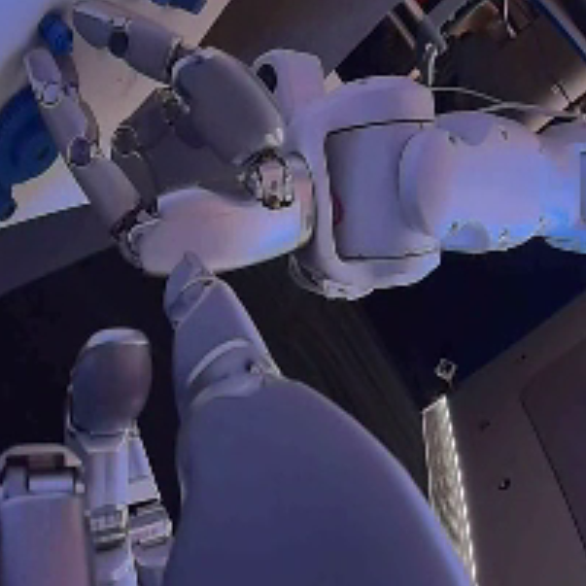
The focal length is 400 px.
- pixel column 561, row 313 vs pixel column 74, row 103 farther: pixel column 561, row 313
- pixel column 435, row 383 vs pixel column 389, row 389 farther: pixel column 435, row 383
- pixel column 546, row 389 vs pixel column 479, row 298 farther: pixel column 479, row 298
